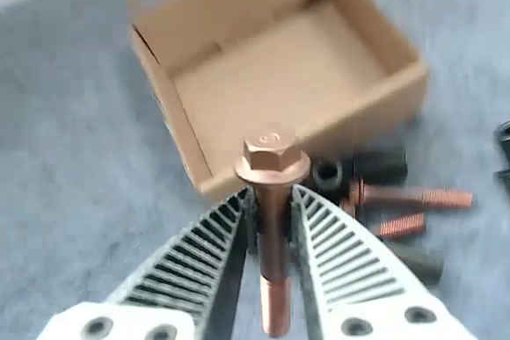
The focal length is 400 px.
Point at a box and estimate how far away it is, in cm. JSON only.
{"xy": [176, 114], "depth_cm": 28.2}
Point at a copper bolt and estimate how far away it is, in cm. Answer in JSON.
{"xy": [274, 264], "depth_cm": 13.0}
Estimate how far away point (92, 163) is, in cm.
30.5
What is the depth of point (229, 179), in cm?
22.8
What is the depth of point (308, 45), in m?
0.32
